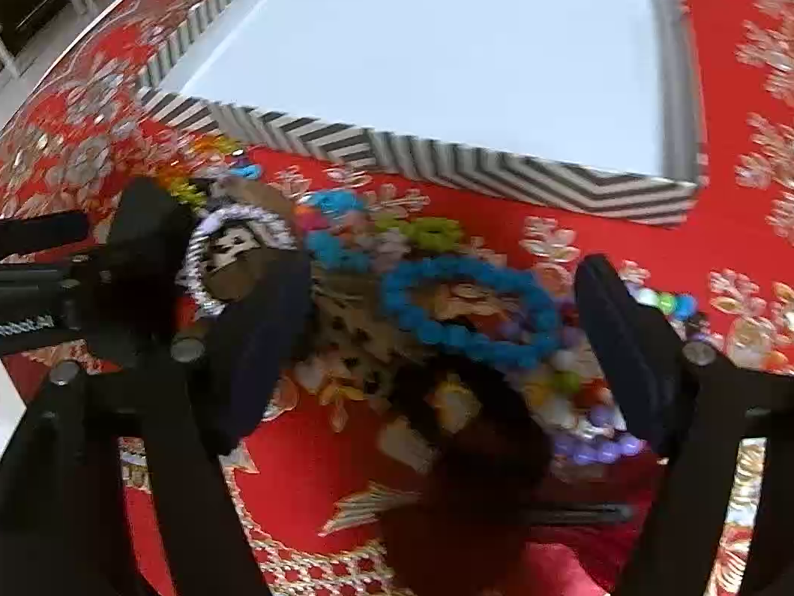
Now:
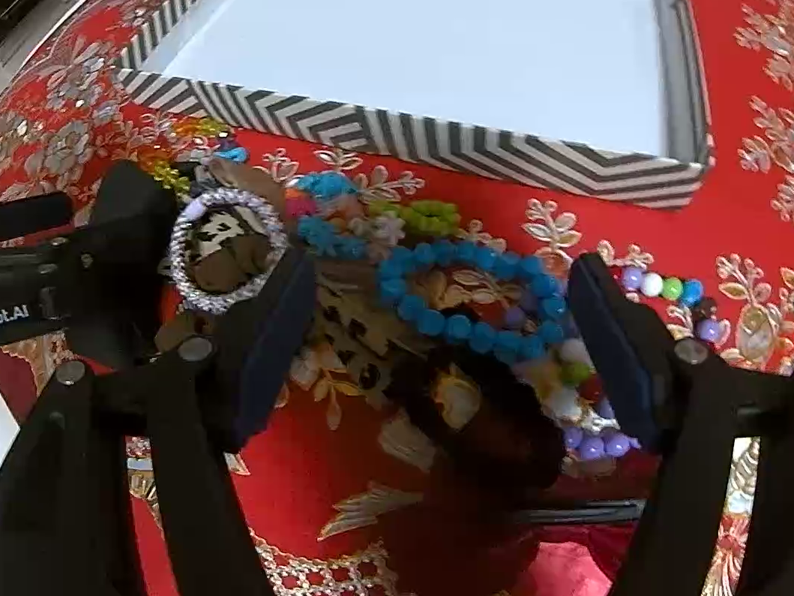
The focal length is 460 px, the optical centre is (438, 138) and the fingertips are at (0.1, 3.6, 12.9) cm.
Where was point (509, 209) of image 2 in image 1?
[509, 225]
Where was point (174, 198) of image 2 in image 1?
[190, 213]
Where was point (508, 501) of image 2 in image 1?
[499, 502]
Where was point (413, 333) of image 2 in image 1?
[414, 342]
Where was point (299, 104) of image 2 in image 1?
[310, 125]
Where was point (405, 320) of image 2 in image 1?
[407, 330]
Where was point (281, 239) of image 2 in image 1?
[292, 253]
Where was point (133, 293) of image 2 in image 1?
[151, 300]
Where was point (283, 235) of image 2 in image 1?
[294, 248]
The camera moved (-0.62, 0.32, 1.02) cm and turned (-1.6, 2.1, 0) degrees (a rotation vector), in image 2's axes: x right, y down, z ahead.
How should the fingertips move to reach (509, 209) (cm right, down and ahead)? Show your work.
In image 1: (509, 225)
Lens distortion: small
Without the rotation = (509, 225) rotated by (1.6, -2.1, 0) degrees = (492, 211)
Disparity in x = 492 - 509 = -17 px
Pixels from centre = 492 - 438 = 54 px
Depth = (focal length * move right - pixels from centre * move ahead) / disparity = (460 * (-0.62) - 54 * 1.02) / (-17) = (-285.2 - 55.08) / (-17) = -340.28 / (-17) = 20.0 cm
Right of the camera = (x - centre x) * depth / focal length = (509 - 438) * 20.0 / 460 = 3.1 cm
Down from the camera = (y - centre y) * depth / focal length = (209 - 138) * 20.0 / 460 = 3.1 cm
Offset = (right, down, depth) - fingertips = (3.1, 3.1, 20.0) - (0.1, 3.6, 12.9) = (3.0, -0.5, 7.1) cm
Between the fingers? no
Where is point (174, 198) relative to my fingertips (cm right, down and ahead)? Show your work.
In image 1: (190, 213)
Lens distortion: too large to triangulate
Depth ~ 18.8 cm
Right of the camera ~ -12.3 cm
Down from the camera ~ 2.8 cm
Offset = (right, down, depth) - fingertips = (-12.3, 2.8, 18.8) - (0.1, 3.6, 12.9) = (-12.4, -0.8, 5.9) cm
Between the fingers? no
